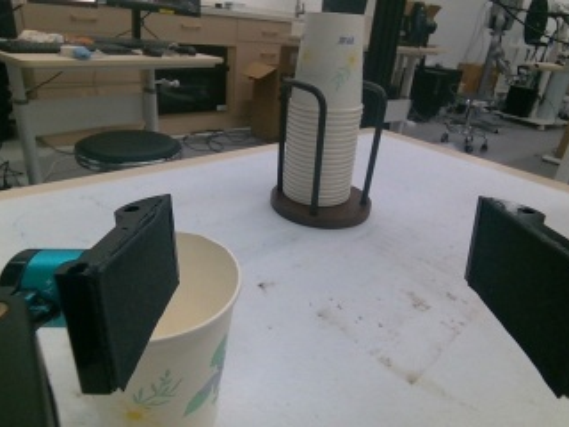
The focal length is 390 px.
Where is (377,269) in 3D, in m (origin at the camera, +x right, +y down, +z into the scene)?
(0.078, 0.047, 0.322)

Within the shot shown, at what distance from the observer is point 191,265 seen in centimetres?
18.7

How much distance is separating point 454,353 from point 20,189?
42.3 centimetres

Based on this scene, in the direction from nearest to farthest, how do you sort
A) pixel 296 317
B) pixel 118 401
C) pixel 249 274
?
pixel 118 401, pixel 296 317, pixel 249 274

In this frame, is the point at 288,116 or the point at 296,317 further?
the point at 288,116

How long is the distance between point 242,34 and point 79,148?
196.4 cm

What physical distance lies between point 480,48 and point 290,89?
4919 mm

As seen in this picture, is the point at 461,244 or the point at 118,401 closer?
the point at 118,401

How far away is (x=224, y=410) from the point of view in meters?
0.195

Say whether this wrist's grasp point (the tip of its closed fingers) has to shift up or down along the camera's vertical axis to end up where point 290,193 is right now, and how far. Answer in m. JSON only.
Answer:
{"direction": "up", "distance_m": 0.029}

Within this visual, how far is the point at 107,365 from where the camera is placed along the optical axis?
71 mm

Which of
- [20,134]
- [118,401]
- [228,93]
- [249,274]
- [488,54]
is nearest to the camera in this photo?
[118,401]

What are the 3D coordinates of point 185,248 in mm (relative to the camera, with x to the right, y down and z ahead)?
(-47, 17, 184)

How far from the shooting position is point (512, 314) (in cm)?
8.7

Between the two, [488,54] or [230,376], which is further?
[488,54]

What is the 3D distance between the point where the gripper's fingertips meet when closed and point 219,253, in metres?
0.076

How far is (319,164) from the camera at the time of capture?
35.2cm

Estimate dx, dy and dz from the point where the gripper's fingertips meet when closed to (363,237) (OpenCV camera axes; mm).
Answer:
(65, 16, 256)

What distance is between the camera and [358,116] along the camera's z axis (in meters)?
0.366

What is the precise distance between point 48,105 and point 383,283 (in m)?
1.796

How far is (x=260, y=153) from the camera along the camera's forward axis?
1.849ft

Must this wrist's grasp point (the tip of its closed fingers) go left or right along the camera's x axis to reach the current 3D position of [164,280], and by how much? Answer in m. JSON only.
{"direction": "left", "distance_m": 0.041}

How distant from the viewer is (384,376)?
0.223 meters

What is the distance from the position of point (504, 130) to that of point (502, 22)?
1.142 m

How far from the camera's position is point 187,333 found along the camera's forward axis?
0.130 metres

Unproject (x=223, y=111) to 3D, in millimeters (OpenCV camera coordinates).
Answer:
(-460, -768, 2907)

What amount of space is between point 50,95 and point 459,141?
3009mm
